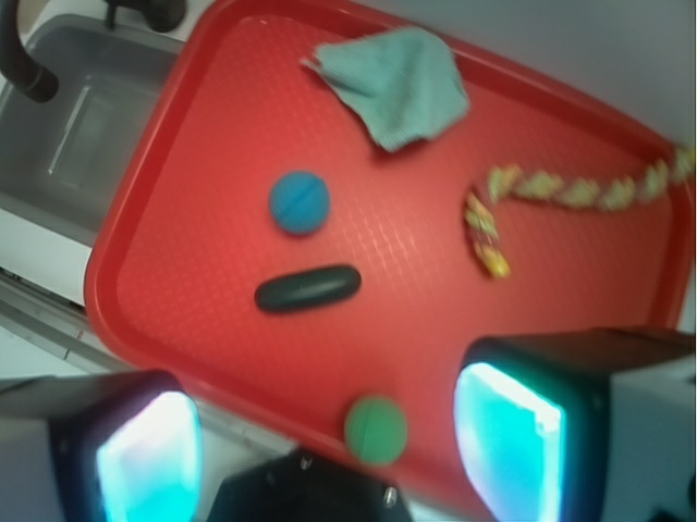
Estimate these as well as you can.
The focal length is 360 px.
(1) How far is the red tray at <197, 326> from where the picture was taken?
Solution: 25.6 cm
(2) Is the point at <104, 116> further back in the scene than the point at <487, 255>?
Solution: Yes
(3) Would you say the point at <129, 248> sits under 60 cm away from the camera?
Solution: Yes
